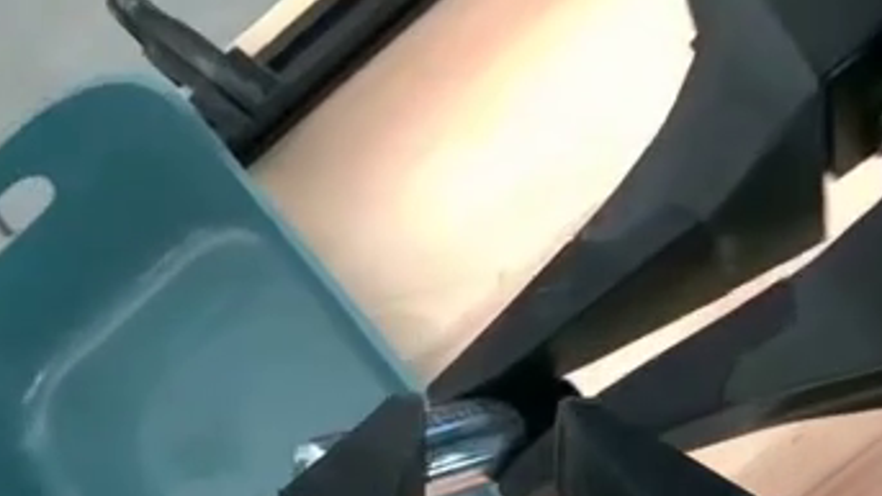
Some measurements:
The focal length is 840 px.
Starting at the middle of the photo, does the path to the blue bin seen at [104, 381] head away from or towards the right border?

away from

Which border of the image, left or right, is farther from the blue bin seen at [104, 381]?

right

